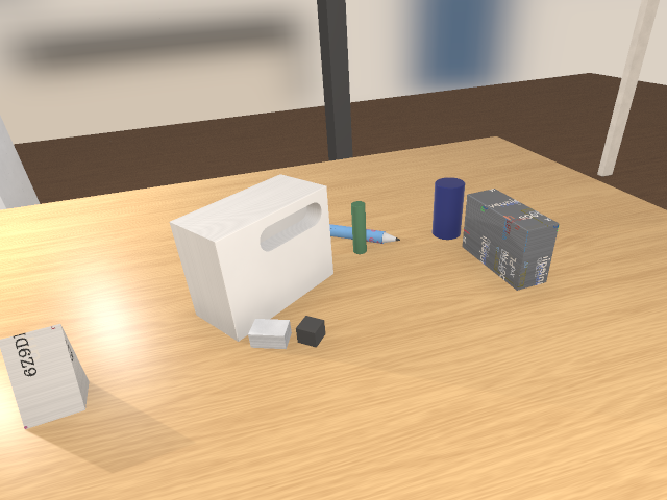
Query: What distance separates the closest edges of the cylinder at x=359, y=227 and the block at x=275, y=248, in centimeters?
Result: Roughly 6 centimetres.
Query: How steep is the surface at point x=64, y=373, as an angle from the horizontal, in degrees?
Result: Roughly 63°.
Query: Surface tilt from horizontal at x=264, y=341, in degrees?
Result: Roughly 89°.
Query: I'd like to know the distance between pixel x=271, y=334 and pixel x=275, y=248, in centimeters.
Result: Roughly 9 centimetres.
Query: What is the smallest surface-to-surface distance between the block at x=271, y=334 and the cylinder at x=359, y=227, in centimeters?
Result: Roughly 17 centimetres.
